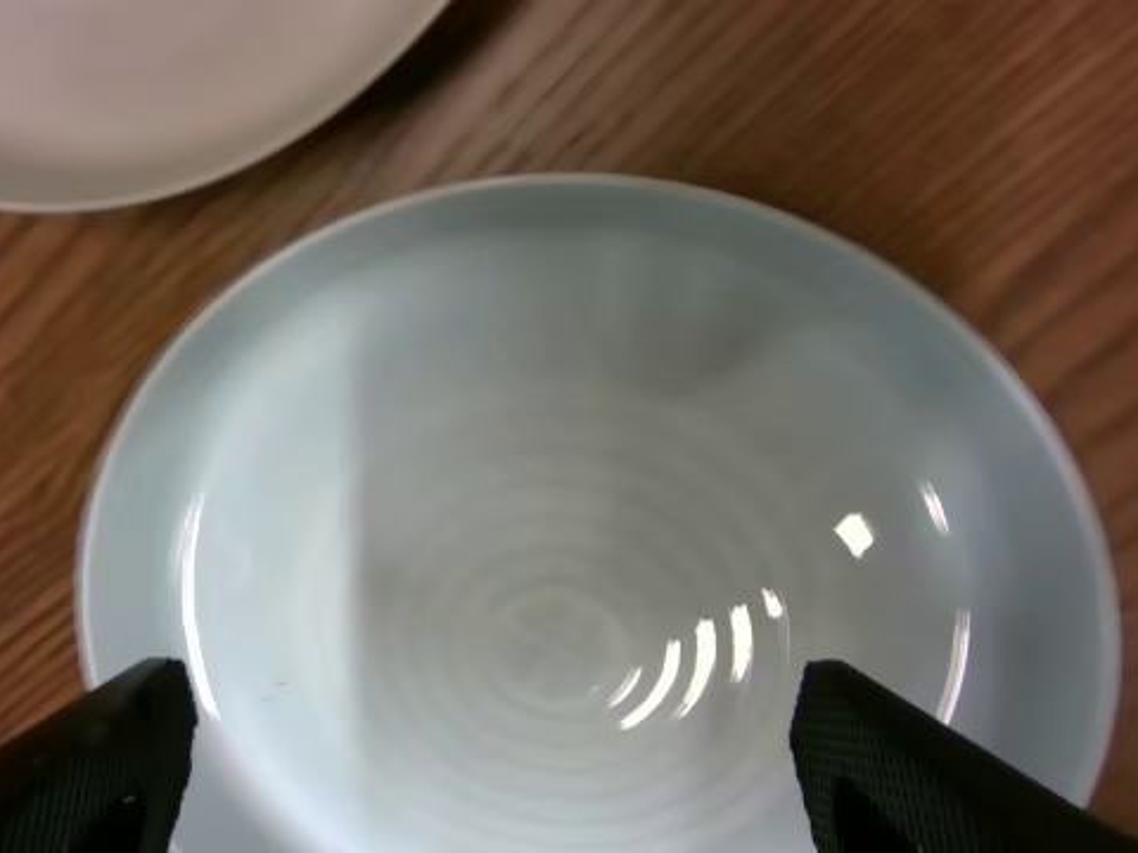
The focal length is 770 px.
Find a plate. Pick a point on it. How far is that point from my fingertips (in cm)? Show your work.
Where the fingertips would meet: pixel (479, 706), depth ≈ 9.5 cm
Plate: pixel (574, 453), depth ≈ 15.0 cm
Forward = object depth - fingertip depth = 15.0 - 9.5 = 5.5 cm
Right of the fingertips ≈ 1.8 cm
Down from the fingertips ≈ -2.9 cm
Total distance = √(forward² + right² + down²) = √(5.5² + 1.8² + (-2.9)²) = 6.5 cm
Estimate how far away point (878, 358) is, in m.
0.132
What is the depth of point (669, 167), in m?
0.132
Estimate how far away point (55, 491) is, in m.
0.167
